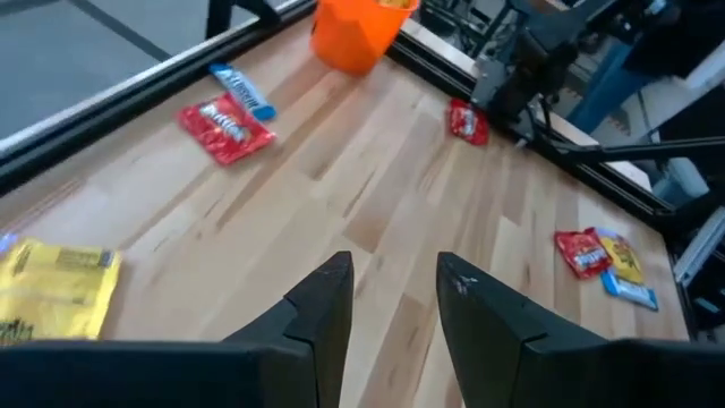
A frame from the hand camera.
Question: Which direction, left or right from the camera's perspective, does the red packet at x=222, y=126 travel if someone pushes it directly away from the yellow crinkly foil candy packet at x=59, y=279?
A. right
B. left
Answer: A

Question: Which half of the photo, left or right, would you crop off to get rid of the red packet at x=222, y=126?
A. right
B. left
Answer: B

Question: Reading the photo left to right like a line of English text, do you come to the yellow crinkly foil candy packet at x=59, y=279 before or after the photo's centre?
A. before
B. after
Answer: A

